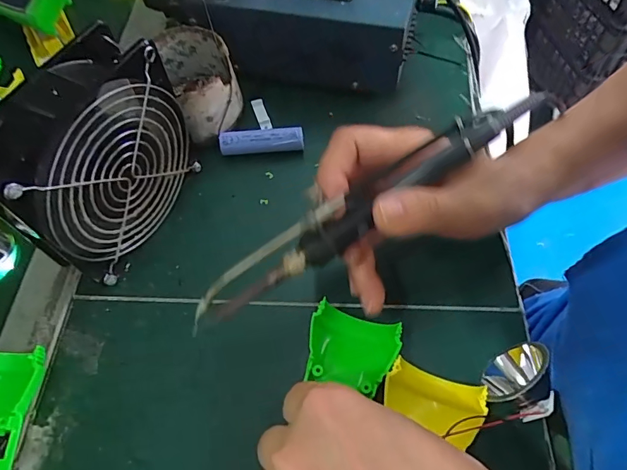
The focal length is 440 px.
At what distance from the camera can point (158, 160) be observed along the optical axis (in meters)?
0.290

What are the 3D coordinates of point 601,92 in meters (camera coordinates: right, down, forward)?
(0.198, -0.098, 0.303)

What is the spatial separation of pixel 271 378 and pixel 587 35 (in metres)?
1.201

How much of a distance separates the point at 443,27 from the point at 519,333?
0.301 m

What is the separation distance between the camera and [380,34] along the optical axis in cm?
32.5

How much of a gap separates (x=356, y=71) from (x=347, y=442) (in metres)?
0.288

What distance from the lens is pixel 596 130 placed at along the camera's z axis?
0.885 feet

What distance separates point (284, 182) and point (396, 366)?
6.46 inches

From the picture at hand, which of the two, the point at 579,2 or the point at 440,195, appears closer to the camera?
the point at 440,195

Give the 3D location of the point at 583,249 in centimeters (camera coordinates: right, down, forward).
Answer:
(32.9, 1.7, 53.5)

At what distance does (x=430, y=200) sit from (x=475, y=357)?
0.370 feet

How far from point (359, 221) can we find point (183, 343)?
14.2 cm

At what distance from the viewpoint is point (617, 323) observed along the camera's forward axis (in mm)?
197

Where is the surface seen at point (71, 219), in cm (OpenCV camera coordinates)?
(-13.4, -0.9, 24.3)

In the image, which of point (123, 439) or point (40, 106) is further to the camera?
point (123, 439)

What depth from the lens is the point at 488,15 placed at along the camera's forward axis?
0.707 m

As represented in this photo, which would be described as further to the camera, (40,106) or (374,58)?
(374,58)

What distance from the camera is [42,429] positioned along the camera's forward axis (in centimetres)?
25.8

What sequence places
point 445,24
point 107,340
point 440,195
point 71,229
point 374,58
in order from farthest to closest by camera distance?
1. point 445,24
2. point 374,58
3. point 107,340
4. point 71,229
5. point 440,195

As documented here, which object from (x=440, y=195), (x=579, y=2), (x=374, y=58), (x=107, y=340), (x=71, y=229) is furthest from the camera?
(x=579, y=2)

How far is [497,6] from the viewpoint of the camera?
692 mm

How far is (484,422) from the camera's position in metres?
0.221

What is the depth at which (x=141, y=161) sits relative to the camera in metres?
0.276
